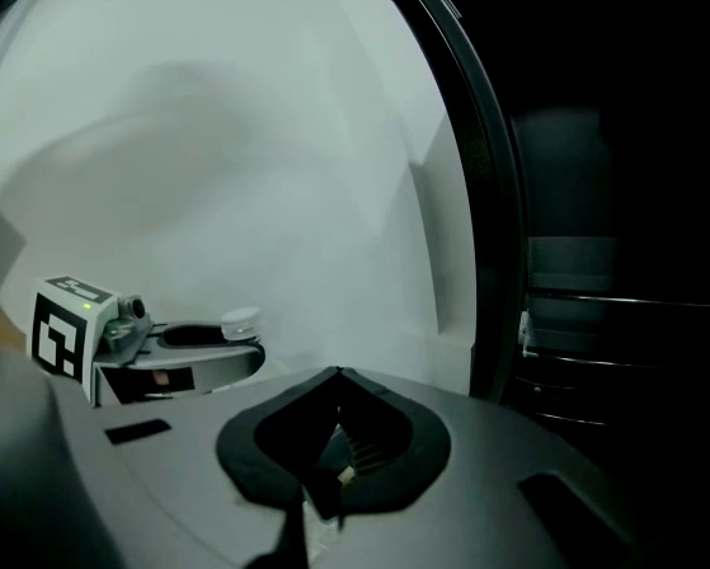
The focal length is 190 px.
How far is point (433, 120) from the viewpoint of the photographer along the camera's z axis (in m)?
0.352

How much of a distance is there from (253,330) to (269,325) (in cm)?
23.7

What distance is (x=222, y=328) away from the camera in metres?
0.146

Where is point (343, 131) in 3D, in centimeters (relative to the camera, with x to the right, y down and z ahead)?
(-2.6, -42.1, 43.9)

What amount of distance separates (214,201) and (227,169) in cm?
6.8

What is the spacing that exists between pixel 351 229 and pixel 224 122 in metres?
0.375

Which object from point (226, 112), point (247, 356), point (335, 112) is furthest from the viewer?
point (335, 112)

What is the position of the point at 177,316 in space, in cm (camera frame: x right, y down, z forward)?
(-29.9, 5.8, 24.8)

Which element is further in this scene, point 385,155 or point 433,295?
point 433,295

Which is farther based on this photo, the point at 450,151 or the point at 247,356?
the point at 450,151

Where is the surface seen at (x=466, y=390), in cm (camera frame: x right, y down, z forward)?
(34.3, 32.4, 50.6)

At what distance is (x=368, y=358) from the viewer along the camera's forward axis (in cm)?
57.4

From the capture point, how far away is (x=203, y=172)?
248 millimetres

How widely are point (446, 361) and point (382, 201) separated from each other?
49.0 centimetres

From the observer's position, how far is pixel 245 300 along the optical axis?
0.331m

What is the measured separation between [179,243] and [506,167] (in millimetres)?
412

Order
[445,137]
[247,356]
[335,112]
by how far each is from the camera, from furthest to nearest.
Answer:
[335,112]
[445,137]
[247,356]

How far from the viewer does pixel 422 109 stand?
1.155 feet

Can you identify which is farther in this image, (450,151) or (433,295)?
(433,295)

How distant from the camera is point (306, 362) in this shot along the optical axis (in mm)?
432

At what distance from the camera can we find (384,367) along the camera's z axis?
0.629m

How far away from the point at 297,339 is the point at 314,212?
29.2cm

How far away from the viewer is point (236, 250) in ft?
1.021
